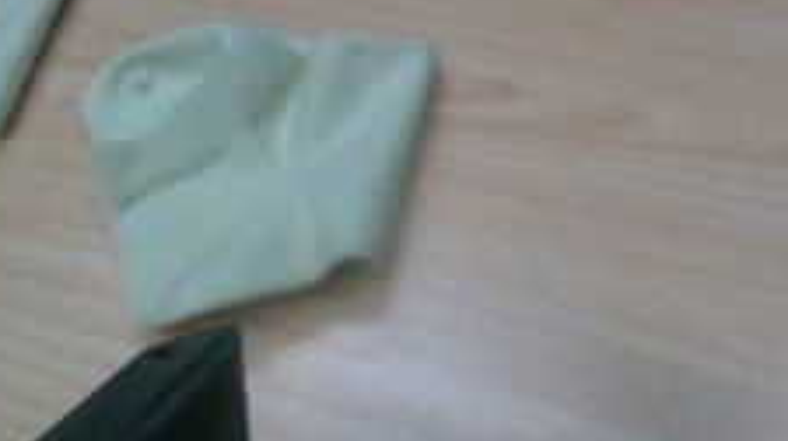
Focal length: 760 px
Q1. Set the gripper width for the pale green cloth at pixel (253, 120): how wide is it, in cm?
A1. About 9.0 cm

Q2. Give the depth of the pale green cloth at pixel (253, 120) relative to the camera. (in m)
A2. About 0.219 m

